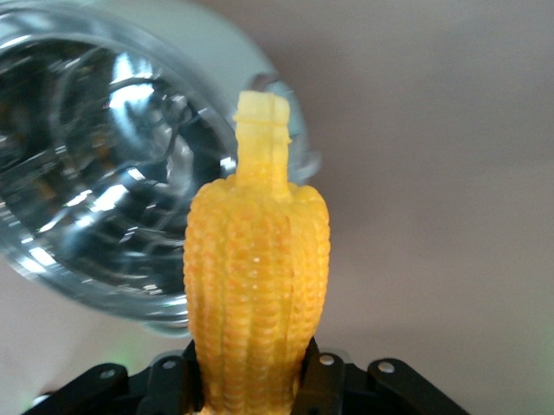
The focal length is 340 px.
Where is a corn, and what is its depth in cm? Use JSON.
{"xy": [257, 286], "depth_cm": 10.7}
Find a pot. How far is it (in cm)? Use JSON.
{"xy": [96, 173], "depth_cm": 30.7}
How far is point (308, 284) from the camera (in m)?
0.114
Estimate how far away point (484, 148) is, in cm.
30.0
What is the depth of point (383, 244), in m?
0.374
